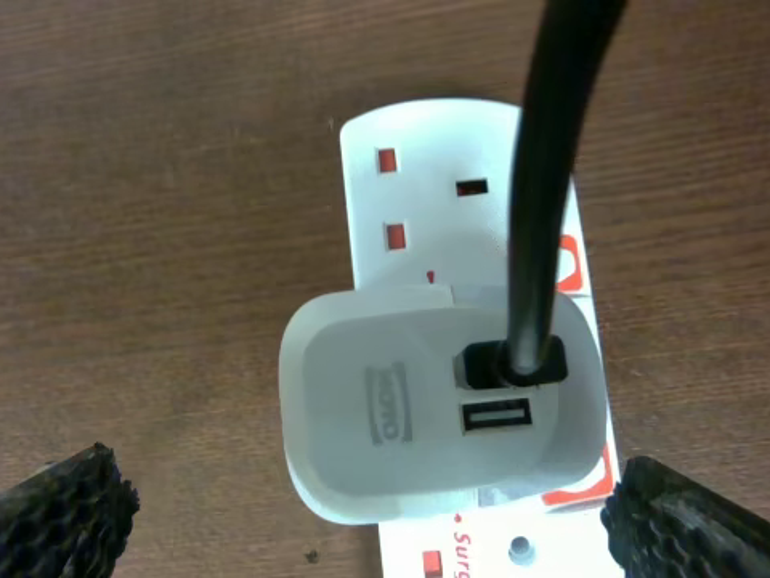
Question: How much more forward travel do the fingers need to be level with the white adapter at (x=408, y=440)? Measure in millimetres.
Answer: 16 mm

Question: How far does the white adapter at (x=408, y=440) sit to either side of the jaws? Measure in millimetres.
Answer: right by 7 mm

